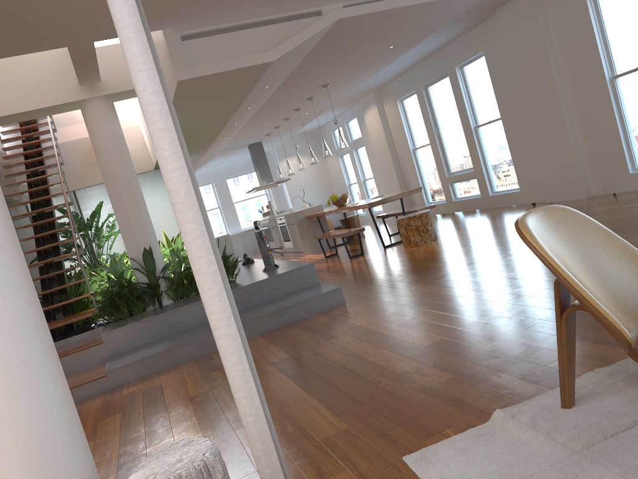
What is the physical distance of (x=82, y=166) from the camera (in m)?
9.44

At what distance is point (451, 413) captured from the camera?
7.35 feet

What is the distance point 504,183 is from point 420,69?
2.59 m

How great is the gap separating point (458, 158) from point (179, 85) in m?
6.00

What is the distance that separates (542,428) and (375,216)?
11450 mm

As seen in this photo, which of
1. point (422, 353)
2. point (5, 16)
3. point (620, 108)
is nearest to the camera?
point (422, 353)

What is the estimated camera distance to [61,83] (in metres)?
5.42

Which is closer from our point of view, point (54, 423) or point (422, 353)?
point (54, 423)

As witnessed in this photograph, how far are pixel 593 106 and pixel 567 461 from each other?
6.02 meters

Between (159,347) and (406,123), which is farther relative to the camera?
(406,123)

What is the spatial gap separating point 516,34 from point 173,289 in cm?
543

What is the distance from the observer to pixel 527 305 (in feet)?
11.0

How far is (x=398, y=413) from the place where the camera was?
2384 mm

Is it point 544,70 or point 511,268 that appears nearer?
point 511,268

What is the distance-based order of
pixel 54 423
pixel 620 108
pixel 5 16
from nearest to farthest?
1. pixel 54 423
2. pixel 5 16
3. pixel 620 108

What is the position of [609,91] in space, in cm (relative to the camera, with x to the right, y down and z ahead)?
(335, -171, 638)

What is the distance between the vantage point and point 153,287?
18.3ft

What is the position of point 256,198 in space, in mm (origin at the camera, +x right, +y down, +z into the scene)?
(-1712, -1116, 15104)

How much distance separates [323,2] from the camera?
16.9 feet

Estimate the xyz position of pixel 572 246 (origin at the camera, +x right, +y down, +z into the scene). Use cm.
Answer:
(86, 2, 187)

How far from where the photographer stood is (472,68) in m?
8.62

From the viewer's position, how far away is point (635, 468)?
1560 mm

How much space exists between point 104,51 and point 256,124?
4.40 metres
